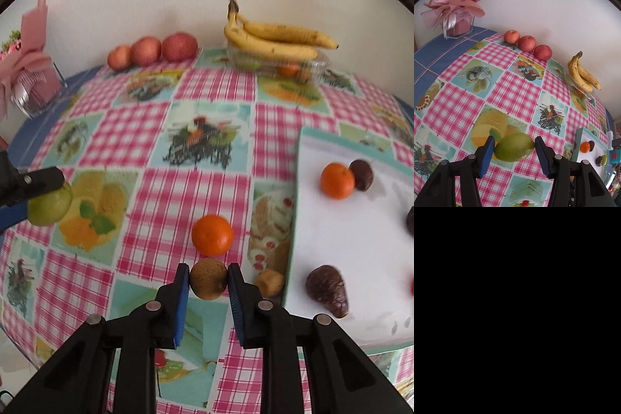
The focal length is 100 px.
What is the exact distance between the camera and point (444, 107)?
17.8 cm

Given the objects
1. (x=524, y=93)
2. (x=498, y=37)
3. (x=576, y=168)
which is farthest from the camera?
(x=498, y=37)

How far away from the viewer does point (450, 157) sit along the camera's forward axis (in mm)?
138

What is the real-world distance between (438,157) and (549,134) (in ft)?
0.883

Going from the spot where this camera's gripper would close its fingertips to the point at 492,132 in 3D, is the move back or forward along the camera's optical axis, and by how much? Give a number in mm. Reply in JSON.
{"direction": "forward", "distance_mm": 66}

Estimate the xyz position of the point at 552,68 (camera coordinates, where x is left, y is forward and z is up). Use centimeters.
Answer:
(-15.3, 38.8, 15.5)

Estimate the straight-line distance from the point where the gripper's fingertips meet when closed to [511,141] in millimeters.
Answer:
27

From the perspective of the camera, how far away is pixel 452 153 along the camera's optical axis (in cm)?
14.3

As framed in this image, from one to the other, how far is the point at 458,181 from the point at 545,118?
260mm

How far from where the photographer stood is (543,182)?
0.173 m

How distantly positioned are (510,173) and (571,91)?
14.34 inches

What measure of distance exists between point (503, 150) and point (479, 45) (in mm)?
368

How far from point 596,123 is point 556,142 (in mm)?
274

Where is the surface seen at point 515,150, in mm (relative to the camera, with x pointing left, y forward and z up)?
(2, 97, -51)

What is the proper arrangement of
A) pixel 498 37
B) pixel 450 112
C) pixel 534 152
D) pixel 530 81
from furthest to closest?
pixel 498 37 → pixel 530 81 → pixel 534 152 → pixel 450 112

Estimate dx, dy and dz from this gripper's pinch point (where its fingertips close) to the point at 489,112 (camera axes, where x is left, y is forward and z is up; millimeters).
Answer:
(57, 85, 27)

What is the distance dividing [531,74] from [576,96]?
0.212 meters

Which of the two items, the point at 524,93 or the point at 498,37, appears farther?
the point at 498,37

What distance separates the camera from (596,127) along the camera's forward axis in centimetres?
32.2

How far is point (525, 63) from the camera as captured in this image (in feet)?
1.066

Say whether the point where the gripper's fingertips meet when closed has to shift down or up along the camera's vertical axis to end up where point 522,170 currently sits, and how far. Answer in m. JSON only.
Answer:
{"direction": "down", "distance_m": 0.098}

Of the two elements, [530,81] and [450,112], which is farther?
[530,81]

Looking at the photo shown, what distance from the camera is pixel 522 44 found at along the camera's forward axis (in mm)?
343

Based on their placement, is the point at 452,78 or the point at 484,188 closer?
the point at 484,188

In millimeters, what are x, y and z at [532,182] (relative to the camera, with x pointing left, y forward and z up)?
(-36, 166, -177)

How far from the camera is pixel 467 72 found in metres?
0.237

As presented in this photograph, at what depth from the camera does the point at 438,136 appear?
147 mm
